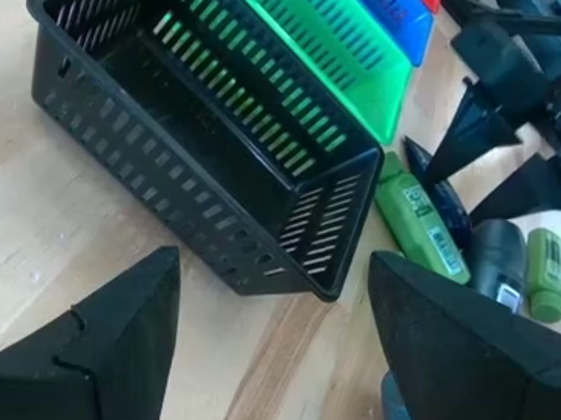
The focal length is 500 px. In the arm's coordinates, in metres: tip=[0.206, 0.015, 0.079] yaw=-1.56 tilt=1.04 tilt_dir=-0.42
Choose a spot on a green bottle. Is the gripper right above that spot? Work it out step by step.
Green bottle: pixel (419, 230)
Where the gripper would land: (89, 359)
Error right in the image ≈ 0.192 m
Error up in the image ≈ 0.098 m
Image right, in the arm's axes = (cos(yaw), sin(yaw)) = (cos(-1.56), sin(-1.56)) = (0.011, -1.000)
Image up, in the arm's axes = (-sin(yaw), cos(yaw)) = (1.000, 0.011)
Move = error right × image right + error up × image up = 0.192 × (0.011, -1.000) + 0.098 × (1.000, 0.011) = (0.100, -0.191) m
Target = tip + move = (0.206, 0.015) + (0.100, -0.191) = (0.306, -0.176) m
Length of the move = √(0.100² + (-0.191)²) = 0.216 m
Lined up (within 0.02 m)? 0.216 ≥ 0.02, so no
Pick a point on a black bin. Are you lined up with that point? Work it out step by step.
Black bin: pixel (173, 85)
Where the gripper would land: (89, 359)
Error right in the image ≈ 0.026 m
Error up in the image ≈ 0.153 m
Image right, in the arm's axes = (cos(yaw), sin(yaw)) = (cos(-1.56), sin(-1.56)) = (0.011, -1.000)
Image up, in the arm's axes = (-sin(yaw), cos(yaw)) = (1.000, 0.011)
Move = error right × image right + error up × image up = 0.026 × (0.011, -1.000) + 0.153 × (1.000, 0.011) = (0.153, -0.024) m
Target = tip + move = (0.206, 0.015) + (0.153, -0.024) = (0.359, -0.009) m
Length of the move = √(0.153² + (-0.024)²) = 0.155 m
Lined up (within 0.02 m)? 0.155 ≥ 0.02, so no
